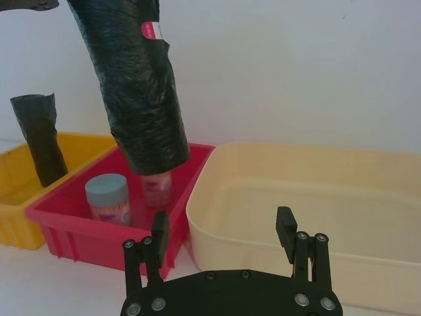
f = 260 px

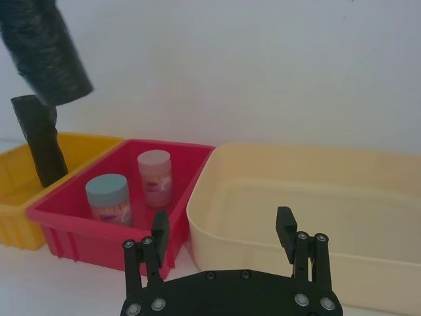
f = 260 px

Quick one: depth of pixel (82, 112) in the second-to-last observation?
It's 58.5 cm away.

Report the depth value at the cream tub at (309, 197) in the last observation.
Maybe 43.5 cm.

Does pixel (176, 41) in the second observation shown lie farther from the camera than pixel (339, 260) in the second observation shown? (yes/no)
yes

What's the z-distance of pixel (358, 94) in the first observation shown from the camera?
I'd estimate 43.5 cm.

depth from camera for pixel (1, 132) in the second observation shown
Pixel (1, 132) in the second observation shown sits about 67.3 cm away.

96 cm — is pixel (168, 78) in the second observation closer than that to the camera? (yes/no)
yes

